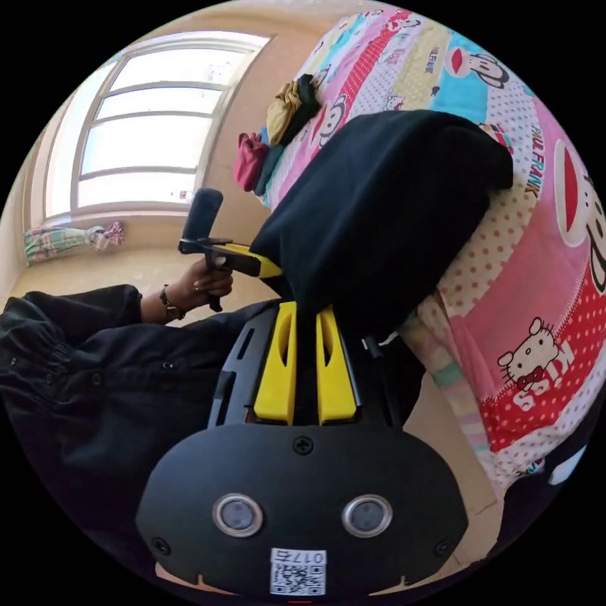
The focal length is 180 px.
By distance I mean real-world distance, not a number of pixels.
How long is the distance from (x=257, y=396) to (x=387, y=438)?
50mm

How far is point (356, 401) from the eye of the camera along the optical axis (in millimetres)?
62

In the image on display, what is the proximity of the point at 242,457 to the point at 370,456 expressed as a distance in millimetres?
38

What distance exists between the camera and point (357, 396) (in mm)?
64

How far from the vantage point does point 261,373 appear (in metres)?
0.07

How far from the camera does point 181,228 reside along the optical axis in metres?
1.30

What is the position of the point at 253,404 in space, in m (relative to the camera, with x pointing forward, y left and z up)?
(0.062, 0.020, -0.037)

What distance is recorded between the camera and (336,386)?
0.226 feet

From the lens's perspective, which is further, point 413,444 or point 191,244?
point 191,244

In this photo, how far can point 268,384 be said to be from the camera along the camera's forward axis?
6.9 centimetres

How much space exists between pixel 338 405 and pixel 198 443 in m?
0.05

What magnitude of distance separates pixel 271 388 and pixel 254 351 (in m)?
0.02

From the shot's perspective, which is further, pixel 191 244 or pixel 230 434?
pixel 191 244

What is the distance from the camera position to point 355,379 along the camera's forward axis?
7.1 cm

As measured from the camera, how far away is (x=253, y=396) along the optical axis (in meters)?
0.06

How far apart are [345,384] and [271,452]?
4.1 cm

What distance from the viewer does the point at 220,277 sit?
26.3cm

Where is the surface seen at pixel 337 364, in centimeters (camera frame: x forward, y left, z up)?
(7.8, -1.6, -2.5)

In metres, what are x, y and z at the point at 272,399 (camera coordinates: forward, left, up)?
(0.063, 0.012, -0.035)
